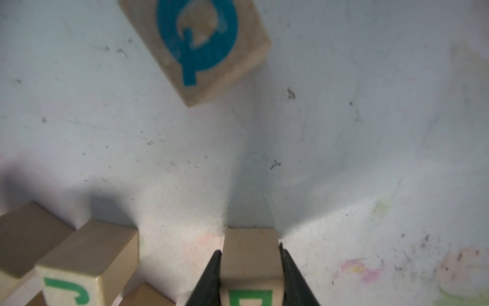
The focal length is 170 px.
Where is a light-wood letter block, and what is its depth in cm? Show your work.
Position in the image: (252, 269)
Edges: (220, 267), (282, 267)
Size in the image = 282 - 220 = 62 px
Actual size ~ 2.8 cm
Depth = focal length * actual size / size in the image = 170 * 2.8 / 62 = 7.7 cm
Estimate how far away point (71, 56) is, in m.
0.076
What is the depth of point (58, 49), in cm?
7.5
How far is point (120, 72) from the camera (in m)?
0.078
